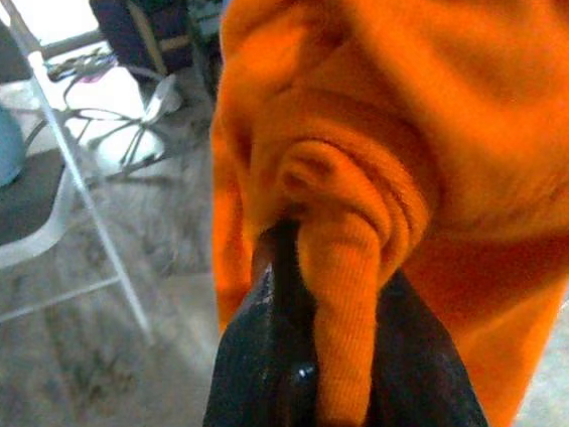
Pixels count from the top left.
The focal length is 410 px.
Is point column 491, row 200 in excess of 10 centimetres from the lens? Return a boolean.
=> False
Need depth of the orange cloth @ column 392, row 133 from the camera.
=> 6.2 centimetres.
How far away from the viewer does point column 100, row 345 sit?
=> 97.4 centimetres.
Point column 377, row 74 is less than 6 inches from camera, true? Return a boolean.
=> True
